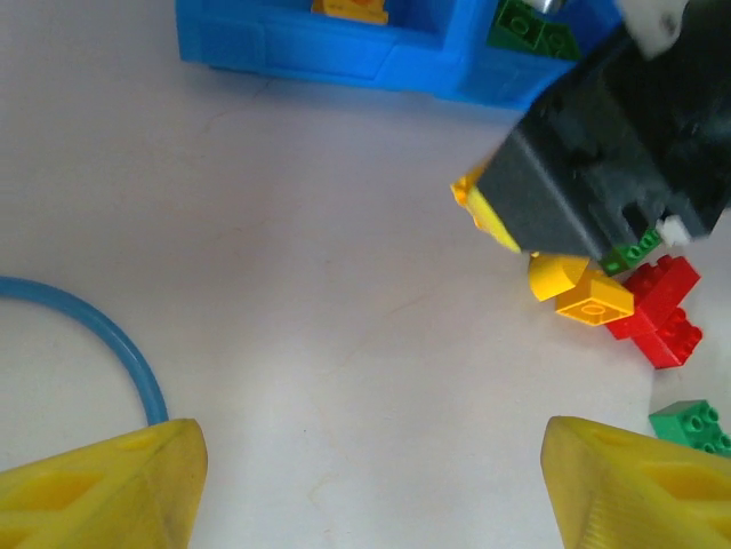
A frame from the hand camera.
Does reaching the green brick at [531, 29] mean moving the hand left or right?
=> Right
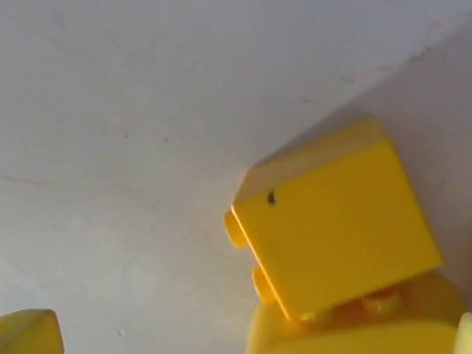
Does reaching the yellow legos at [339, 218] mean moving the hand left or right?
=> Right
